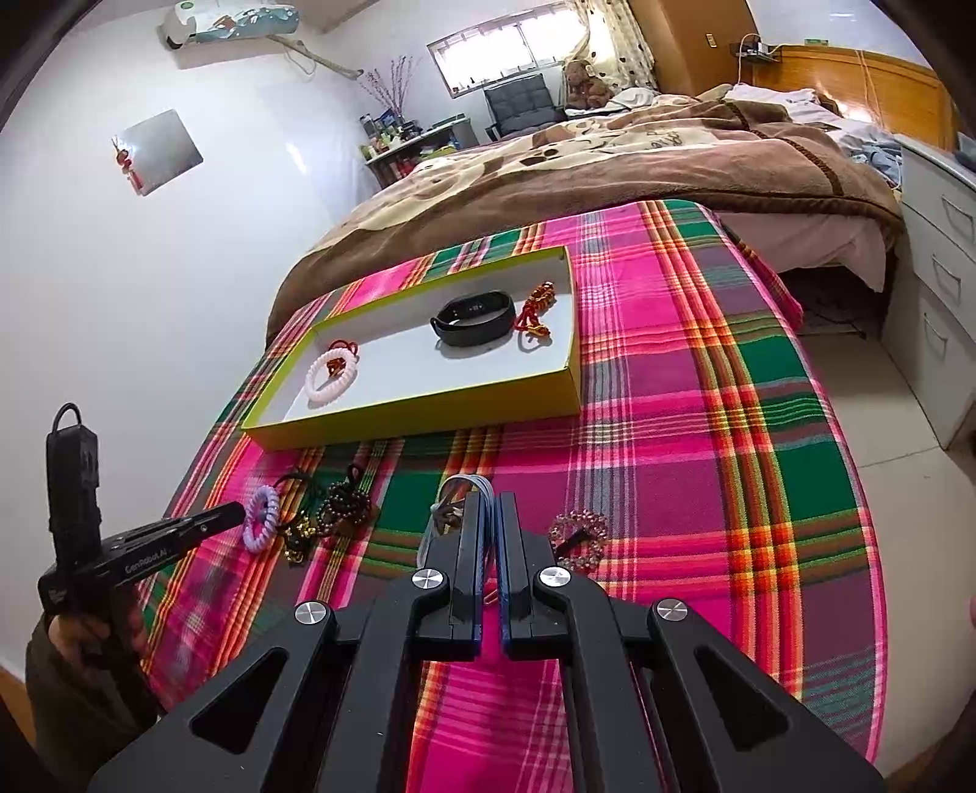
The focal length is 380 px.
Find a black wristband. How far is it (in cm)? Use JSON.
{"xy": [465, 334], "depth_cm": 26.8}
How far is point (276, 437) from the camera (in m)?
0.271
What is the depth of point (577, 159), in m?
0.780
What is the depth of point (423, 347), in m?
0.304
